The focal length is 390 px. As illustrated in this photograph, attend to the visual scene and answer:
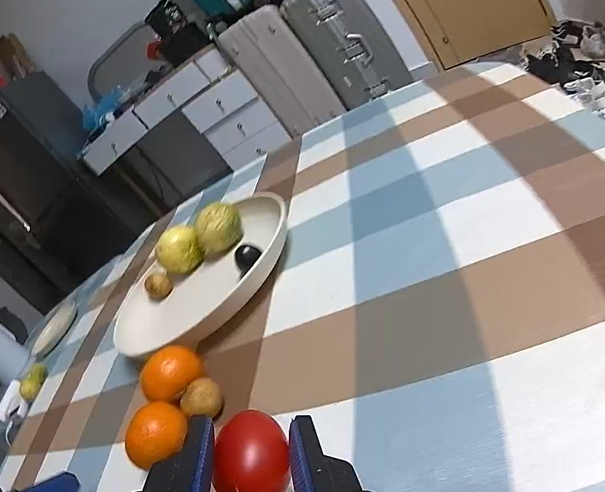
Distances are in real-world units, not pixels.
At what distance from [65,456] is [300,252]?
28.0 cm

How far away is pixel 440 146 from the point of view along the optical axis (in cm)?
32.6

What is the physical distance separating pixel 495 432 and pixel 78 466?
0.309m

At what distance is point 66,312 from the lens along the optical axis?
939 mm

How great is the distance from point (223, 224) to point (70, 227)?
2226 millimetres

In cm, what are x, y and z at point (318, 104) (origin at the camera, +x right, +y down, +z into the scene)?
(8.9, -67.3, 175.5)

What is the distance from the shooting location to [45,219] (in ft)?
6.867

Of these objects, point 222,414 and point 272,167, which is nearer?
point 222,414

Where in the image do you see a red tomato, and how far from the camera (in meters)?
(251, 457), 0.103 meters

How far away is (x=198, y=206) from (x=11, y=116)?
6.293ft

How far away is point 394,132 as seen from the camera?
405 mm

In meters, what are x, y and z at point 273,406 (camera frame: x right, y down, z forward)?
(-0.015, 0.086, 0.197)

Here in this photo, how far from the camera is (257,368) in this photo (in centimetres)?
22.9

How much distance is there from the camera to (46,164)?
1861mm

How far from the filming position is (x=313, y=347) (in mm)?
216

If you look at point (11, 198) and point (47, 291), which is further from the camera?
point (47, 291)

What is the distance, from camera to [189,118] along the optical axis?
5.904 feet

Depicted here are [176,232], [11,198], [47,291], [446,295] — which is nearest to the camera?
[446,295]
